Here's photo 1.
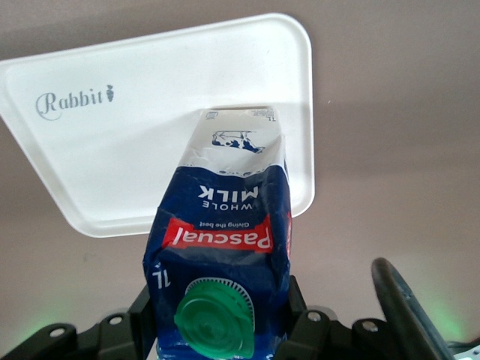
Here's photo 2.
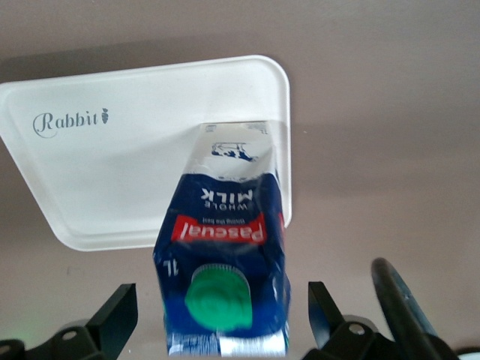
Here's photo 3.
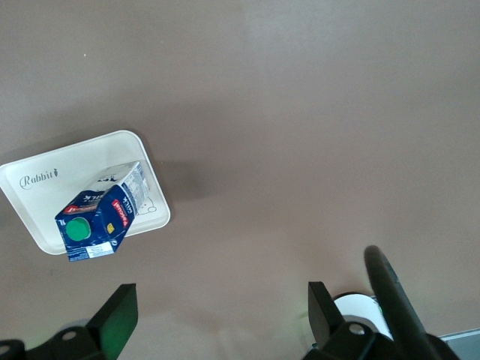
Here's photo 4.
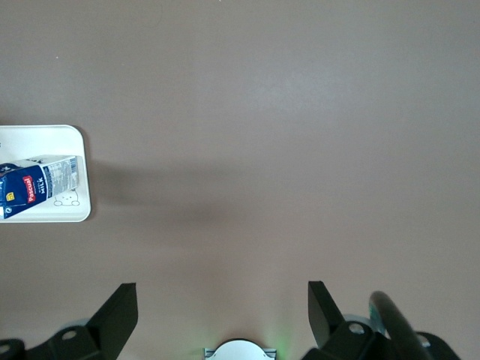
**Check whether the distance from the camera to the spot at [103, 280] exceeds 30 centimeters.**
Yes.

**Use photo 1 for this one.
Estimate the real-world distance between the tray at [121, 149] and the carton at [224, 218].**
Around 21.5 centimeters.

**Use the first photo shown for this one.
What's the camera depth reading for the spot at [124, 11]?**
Around 24.6 centimeters.

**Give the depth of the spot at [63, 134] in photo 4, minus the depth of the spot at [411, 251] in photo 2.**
22.0 centimeters.

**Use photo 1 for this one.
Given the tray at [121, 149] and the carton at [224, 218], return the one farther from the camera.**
The tray.

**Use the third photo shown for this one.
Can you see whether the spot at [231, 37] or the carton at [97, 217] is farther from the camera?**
The spot at [231, 37].

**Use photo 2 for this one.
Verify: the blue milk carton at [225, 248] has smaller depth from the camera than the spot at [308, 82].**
Yes.

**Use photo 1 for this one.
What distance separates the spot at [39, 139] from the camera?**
Around 30.9 centimeters.

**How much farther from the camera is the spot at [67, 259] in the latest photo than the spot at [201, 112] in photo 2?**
38.9 centimeters.

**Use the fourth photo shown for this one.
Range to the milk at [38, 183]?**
Around 52.2 centimeters.

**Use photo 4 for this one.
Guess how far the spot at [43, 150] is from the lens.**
Around 63.7 centimeters.

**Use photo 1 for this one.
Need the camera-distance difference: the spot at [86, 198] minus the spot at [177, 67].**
Around 8.5 centimeters.

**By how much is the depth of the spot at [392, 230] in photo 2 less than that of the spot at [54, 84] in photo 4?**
22.3 centimeters.

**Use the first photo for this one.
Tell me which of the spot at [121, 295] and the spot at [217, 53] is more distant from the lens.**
The spot at [121, 295].

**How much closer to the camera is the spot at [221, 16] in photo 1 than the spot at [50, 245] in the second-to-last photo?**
39.4 centimeters.

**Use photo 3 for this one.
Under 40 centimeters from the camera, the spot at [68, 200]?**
No.

